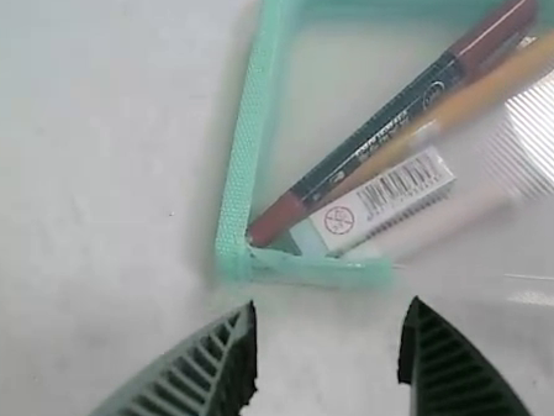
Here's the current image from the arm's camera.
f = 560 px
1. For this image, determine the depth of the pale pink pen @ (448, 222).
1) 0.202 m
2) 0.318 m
1) 0.202 m
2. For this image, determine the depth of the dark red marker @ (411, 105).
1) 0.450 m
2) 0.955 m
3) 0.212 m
3) 0.212 m
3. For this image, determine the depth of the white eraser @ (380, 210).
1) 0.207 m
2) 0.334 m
1) 0.207 m
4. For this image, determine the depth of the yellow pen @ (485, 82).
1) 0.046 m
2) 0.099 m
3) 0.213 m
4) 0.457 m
3) 0.213 m
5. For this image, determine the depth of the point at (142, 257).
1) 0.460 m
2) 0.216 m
2) 0.216 m
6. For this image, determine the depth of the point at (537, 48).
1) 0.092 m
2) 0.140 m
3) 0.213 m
3) 0.213 m
